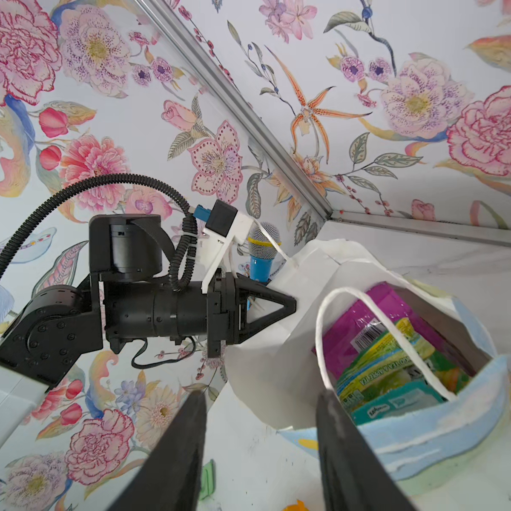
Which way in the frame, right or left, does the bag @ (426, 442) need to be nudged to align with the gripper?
left
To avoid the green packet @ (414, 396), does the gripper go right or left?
left
